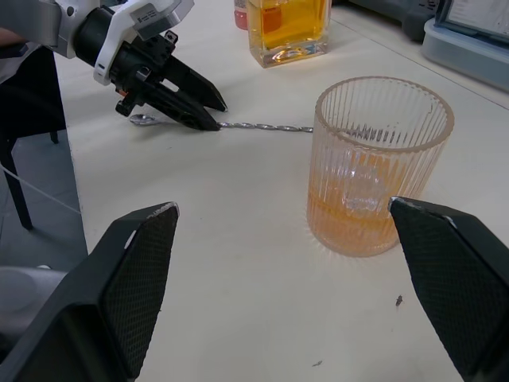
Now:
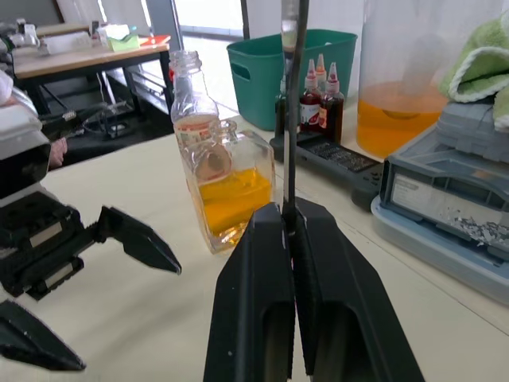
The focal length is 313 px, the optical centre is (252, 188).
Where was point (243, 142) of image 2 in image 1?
out of view
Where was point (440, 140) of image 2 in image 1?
out of view
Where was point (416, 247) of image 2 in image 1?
[465, 60]
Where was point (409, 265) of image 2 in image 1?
[455, 80]
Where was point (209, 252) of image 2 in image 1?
[260, 67]
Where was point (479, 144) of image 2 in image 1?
out of view
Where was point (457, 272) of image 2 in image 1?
[504, 77]
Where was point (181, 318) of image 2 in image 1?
[240, 107]
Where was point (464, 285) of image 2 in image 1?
[506, 93]
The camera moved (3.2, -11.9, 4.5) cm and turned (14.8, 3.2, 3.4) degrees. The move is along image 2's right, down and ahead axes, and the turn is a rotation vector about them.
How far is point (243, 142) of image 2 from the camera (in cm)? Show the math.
In image 1: out of view, so can't triangulate
Depth by eye ≈ 31.4 cm
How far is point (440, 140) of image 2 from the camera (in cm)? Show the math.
In image 1: out of view, so can't triangulate
Depth by eye ≈ 32.8 cm
